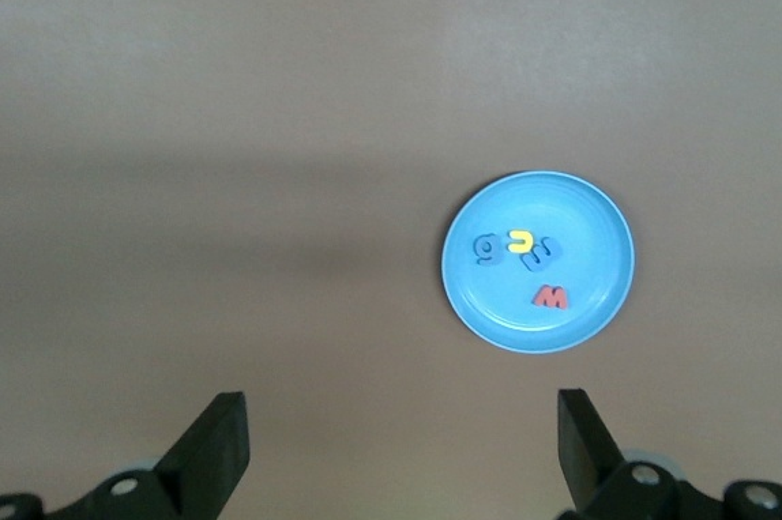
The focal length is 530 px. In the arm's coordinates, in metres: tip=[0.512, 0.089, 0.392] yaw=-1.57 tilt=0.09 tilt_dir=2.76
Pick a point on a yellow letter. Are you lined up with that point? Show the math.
Yellow letter: at (521, 241)
Going straight down, the gripper lands at: (438, 186)
Error right in the picture ≈ 0.087 m
Error up in the picture ≈ -0.059 m
Picture right, in the arm's axes = (cos(yaw), sin(yaw)) = (cos(-1.57), sin(-1.57)) = (0.001, -1.000)
Picture up, in the arm's axes = (-sin(yaw), cos(yaw)) = (1.000, 0.001)
Move = error right × picture right + error up × picture up = 0.087 × (0.001, -1.000) + (-0.059) × (1.000, 0.001) = (-0.059, -0.087) m
New position = tip + move = (0.512, 0.089) + (-0.059, -0.087) = (0.453, 0.002) m
Length of the move = √((-0.059)² + (-0.087)²) = 0.105 m
Lined up (within 0.02 m)? 0.105 ≥ 0.02, so no
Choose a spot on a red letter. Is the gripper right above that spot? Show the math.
Red letter: at (551, 297)
Going straight down, the gripper lands at: (438, 186)
Error right in the picture ≈ 0.120 m
Error up in the picture ≈ -0.121 m
Picture right, in the arm's axes = (cos(yaw), sin(yaw)) = (cos(-1.57), sin(-1.57)) = (0.001, -1.000)
Picture up, in the arm's axes = (-sin(yaw), cos(yaw)) = (1.000, 0.001)
Move = error right × picture right + error up × picture up = 0.120 × (0.001, -1.000) + (-0.121) × (1.000, 0.001) = (-0.121, -0.120) m
New position = tip + move = (0.512, 0.089) + (-0.121, -0.120) = (0.391, -0.031) m
Length of the move = √((-0.121)² + (-0.120)²) = 0.170 m
Lined up (within 0.02 m)? 0.170 ≥ 0.02, so no
